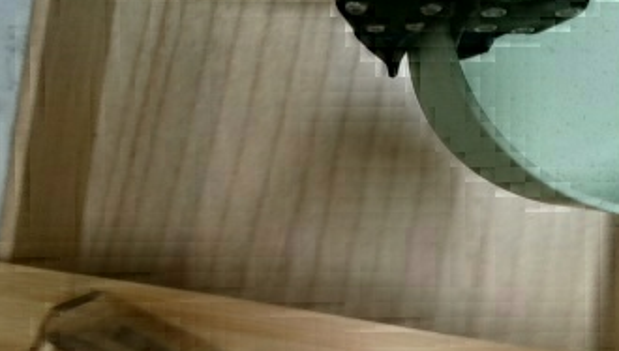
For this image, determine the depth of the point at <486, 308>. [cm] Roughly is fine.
36
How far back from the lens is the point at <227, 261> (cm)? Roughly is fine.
37
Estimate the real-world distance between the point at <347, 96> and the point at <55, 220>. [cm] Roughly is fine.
19
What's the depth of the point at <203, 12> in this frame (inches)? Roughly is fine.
15
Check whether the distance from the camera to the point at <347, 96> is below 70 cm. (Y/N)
Y
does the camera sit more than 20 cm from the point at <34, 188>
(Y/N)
Y
